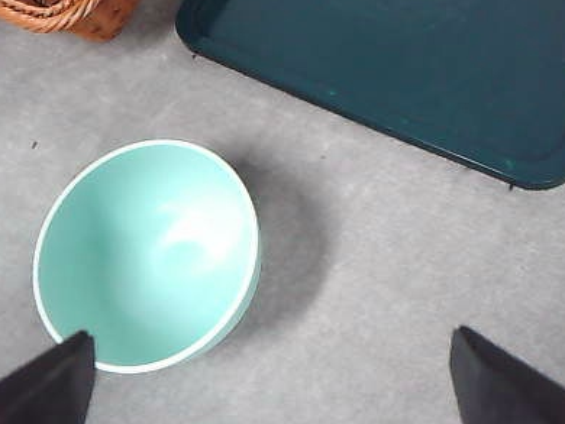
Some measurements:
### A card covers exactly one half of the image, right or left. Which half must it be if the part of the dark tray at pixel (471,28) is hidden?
Right

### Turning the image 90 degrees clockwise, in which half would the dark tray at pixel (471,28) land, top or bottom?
Bottom

